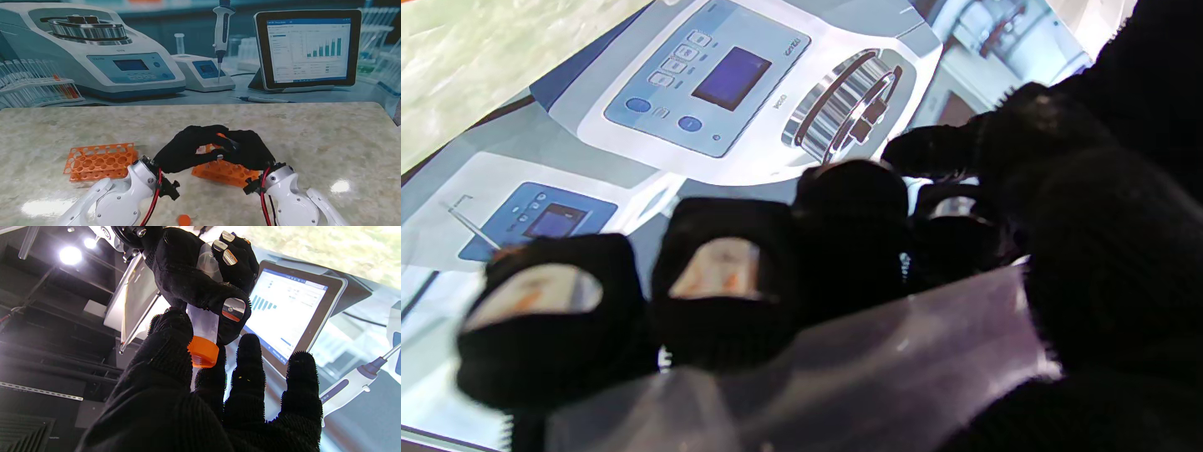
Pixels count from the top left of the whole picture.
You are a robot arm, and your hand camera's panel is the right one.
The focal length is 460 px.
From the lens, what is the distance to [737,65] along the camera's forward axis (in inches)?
28.33

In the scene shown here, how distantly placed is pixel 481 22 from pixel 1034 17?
1249 mm

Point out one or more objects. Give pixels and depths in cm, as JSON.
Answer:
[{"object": "tube", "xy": [805, 399], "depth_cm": 6.5}]

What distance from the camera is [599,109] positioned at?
594mm

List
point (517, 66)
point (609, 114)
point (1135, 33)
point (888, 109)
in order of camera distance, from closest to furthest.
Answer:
point (1135, 33), point (517, 66), point (609, 114), point (888, 109)

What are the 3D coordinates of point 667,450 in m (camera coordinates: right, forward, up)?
(-0.017, 0.060, -0.029)

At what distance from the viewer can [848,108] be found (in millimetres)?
799

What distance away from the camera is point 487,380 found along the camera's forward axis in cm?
5.8

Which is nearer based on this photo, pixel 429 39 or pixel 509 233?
pixel 429 39

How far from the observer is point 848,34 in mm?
875

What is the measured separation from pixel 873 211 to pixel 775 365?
3.3cm

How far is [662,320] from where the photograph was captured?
63mm

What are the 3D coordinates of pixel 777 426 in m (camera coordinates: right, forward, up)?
(-0.003, 0.064, -0.027)

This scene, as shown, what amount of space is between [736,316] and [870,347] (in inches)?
0.84

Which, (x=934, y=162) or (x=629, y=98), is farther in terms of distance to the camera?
(x=629, y=98)

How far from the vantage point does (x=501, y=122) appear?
535 mm

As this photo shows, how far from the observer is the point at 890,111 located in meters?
0.849

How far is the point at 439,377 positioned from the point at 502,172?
21.8 centimetres
